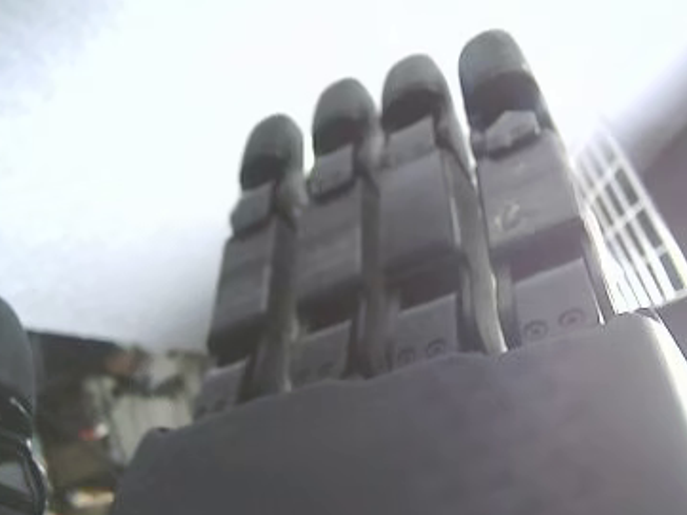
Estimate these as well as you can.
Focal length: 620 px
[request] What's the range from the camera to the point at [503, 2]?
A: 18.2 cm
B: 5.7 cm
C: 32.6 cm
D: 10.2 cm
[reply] C: 32.6 cm
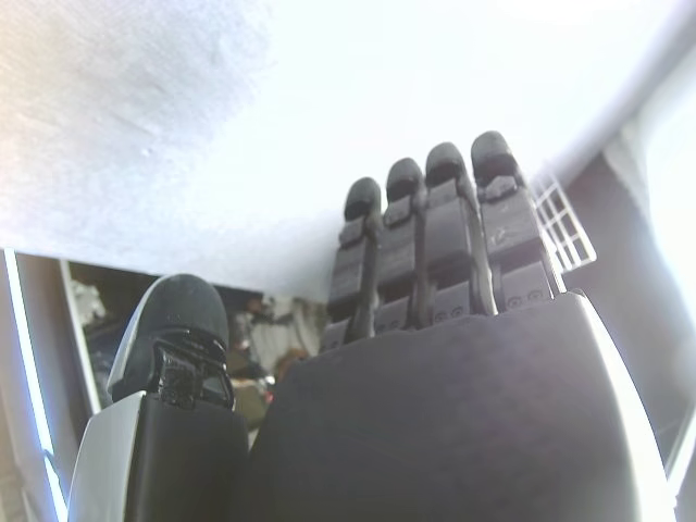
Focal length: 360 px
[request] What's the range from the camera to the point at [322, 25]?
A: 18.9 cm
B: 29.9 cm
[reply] A: 18.9 cm
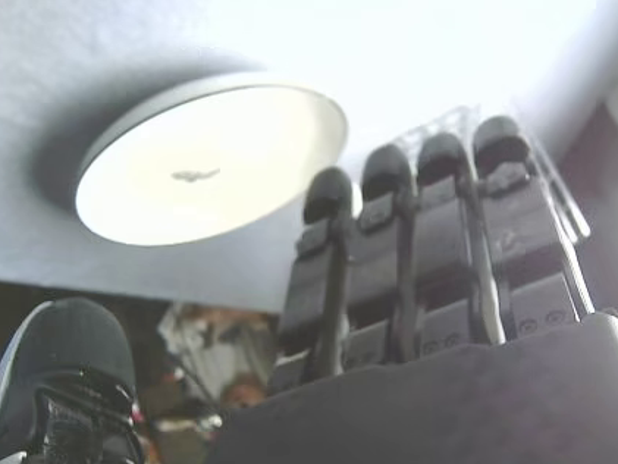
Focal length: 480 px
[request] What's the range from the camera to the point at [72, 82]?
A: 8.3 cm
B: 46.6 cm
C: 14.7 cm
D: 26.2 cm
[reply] D: 26.2 cm
